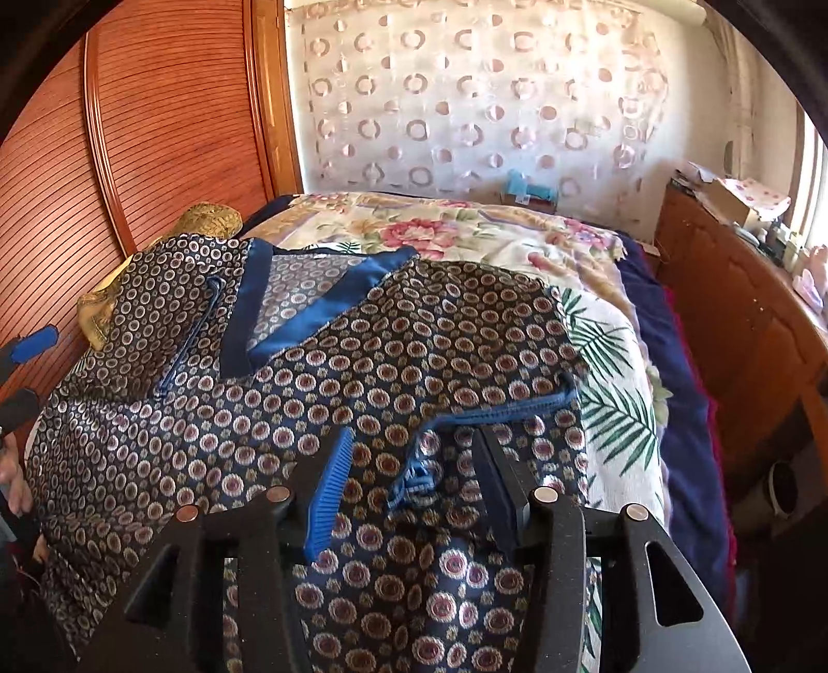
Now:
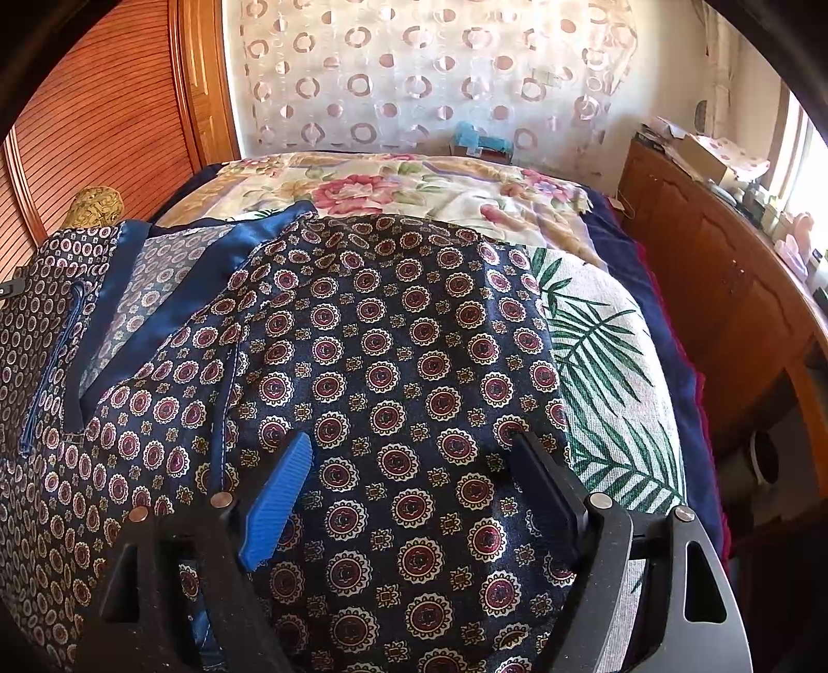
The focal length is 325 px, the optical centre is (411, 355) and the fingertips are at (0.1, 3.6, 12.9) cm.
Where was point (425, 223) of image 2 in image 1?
[494, 269]
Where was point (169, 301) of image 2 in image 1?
[320, 302]
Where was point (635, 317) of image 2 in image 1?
[627, 333]
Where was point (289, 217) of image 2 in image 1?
[403, 256]
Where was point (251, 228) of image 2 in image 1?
[377, 261]
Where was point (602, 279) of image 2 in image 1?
[610, 310]
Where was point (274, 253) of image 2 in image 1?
[400, 279]
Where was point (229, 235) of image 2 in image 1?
[364, 264]
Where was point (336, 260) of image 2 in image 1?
[443, 288]
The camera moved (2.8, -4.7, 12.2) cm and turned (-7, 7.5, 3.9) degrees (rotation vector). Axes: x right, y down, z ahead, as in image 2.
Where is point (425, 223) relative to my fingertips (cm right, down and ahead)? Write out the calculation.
Match in image 1: (494, 269)
Lens distortion: too large to triangulate
Estimated depth ≈ 21.1 cm
Right of the camera ≈ 0.9 cm
Down from the camera ≈ -9.1 cm
From the fingertips = (right, down, depth) - fingertips = (0.9, -9.1, 21.1) - (0.1, 3.6, 12.9) = (0.8, -12.7, 8.2) cm
If I closed now, would that point be between the fingertips? no
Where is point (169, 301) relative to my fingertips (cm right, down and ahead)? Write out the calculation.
Match in image 1: (320, 302)
Lens distortion: too large to triangulate
Estimated depth ≈ 17.5 cm
Right of the camera ≈ -16.6 cm
Down from the camera ≈ -3.7 cm
From the fingertips = (right, down, depth) - fingertips = (-16.6, -3.7, 17.5) - (0.1, 3.6, 12.9) = (-16.7, -7.3, 4.6) cm
If I closed now, would that point be between the fingertips? no
